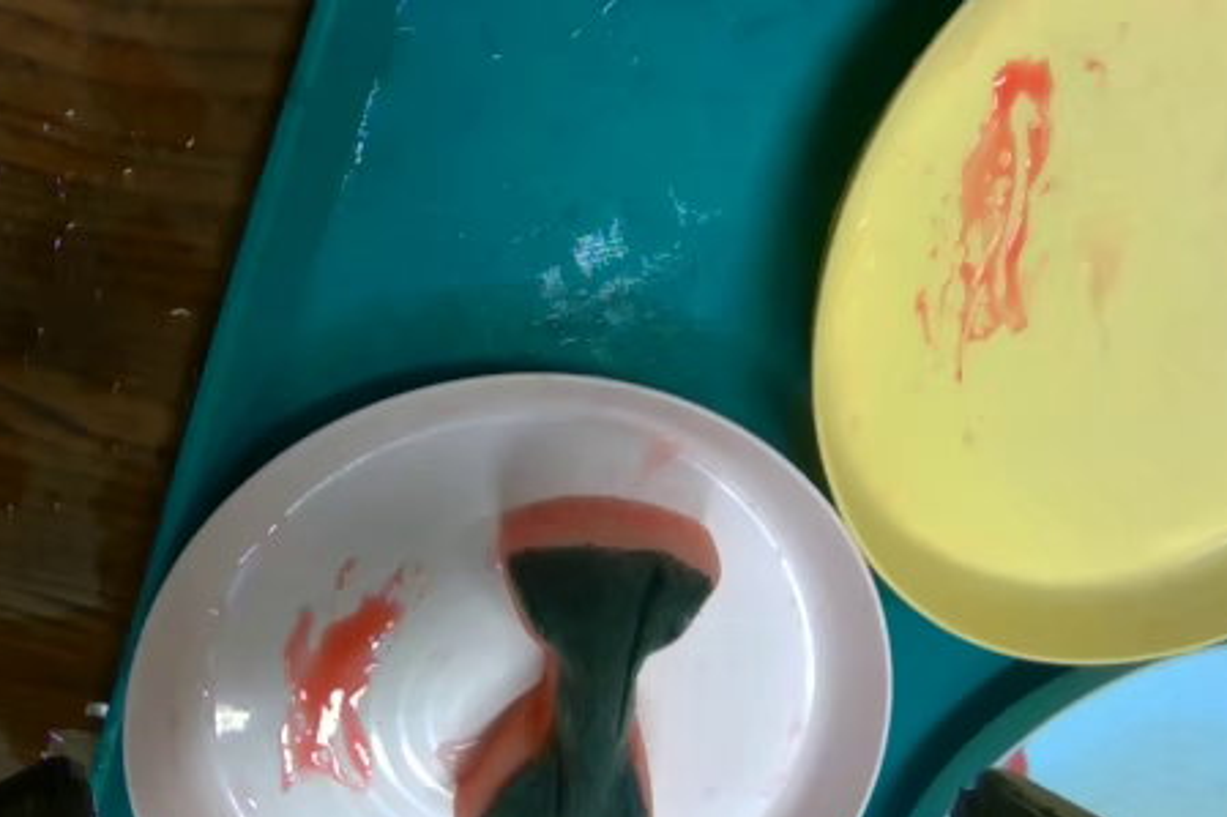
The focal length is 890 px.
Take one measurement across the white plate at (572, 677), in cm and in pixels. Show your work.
True size ≈ 18.3 cm
Endpoints: (132, 677), (889, 677)
Apparent size = 889 − 132 = 757 px
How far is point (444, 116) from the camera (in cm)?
19.0
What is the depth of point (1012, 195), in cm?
20.0
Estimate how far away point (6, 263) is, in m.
0.189
